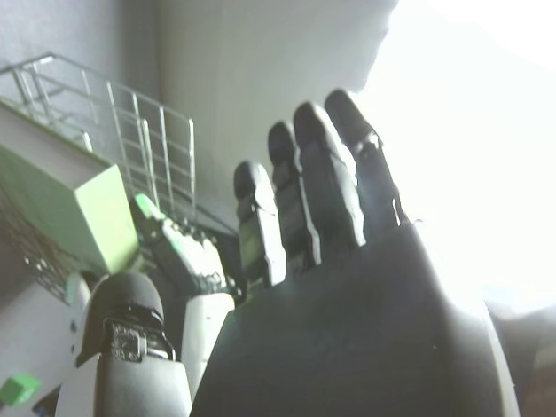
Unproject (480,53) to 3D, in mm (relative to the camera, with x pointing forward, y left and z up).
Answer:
(322, -235, 181)

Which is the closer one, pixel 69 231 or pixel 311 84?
pixel 69 231

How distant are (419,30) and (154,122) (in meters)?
0.374

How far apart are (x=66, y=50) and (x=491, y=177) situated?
1.760ft

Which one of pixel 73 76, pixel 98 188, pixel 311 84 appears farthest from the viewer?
pixel 311 84

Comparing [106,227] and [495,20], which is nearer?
[106,227]

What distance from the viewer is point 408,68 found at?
34.9 cm

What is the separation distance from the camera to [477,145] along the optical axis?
38.1 cm

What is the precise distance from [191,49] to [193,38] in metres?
0.014

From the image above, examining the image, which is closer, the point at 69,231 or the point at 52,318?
the point at 69,231

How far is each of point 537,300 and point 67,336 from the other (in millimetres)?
848

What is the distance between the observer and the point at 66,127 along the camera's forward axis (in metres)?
0.311

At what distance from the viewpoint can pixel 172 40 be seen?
39.7cm

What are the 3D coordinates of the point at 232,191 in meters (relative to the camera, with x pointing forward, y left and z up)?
(0.534, 0.083, 0.032)

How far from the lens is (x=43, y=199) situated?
0.193 metres

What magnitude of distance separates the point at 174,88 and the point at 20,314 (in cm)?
36.1

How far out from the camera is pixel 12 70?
9.74 inches

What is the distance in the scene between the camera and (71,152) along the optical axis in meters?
0.181

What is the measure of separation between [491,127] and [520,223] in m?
0.186

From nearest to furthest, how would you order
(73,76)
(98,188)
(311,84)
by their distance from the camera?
(98,188)
(73,76)
(311,84)

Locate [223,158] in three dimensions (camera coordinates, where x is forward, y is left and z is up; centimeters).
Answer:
(49.6, 9.1, 8.5)

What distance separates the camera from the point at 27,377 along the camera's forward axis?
16.56 inches

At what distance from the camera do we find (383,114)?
385 mm
